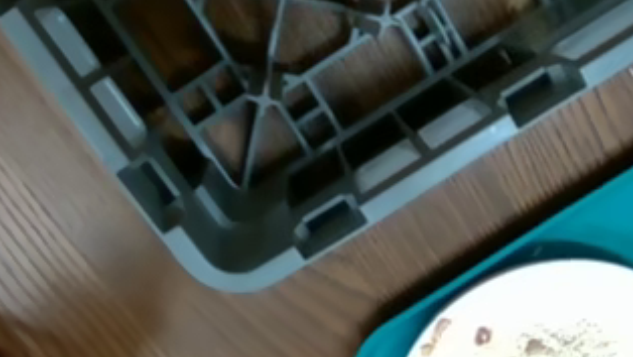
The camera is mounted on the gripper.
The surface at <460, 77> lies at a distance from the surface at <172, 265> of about 184 mm.
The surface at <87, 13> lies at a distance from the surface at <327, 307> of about 202 mm.
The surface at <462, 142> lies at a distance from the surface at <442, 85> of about 83 mm.
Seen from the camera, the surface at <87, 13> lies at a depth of 304 mm.
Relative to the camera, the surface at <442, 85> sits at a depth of 324 mm.
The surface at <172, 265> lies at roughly 364 mm from the camera.
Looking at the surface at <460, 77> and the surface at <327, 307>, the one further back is the surface at <327, 307>.
